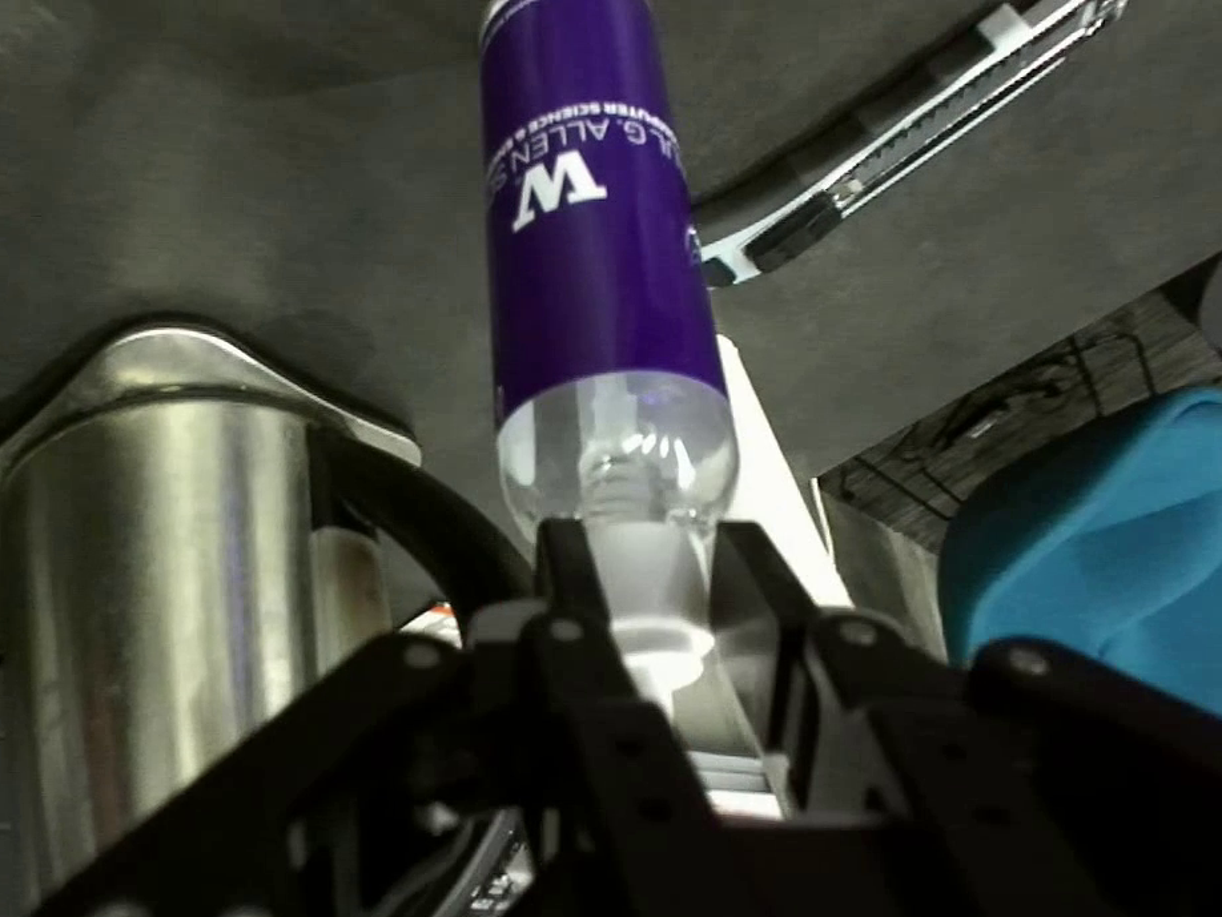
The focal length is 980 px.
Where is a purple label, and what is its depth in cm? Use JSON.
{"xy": [599, 297], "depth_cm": 18.5}
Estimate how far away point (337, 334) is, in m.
0.384
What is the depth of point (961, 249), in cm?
42.9
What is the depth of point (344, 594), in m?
0.347
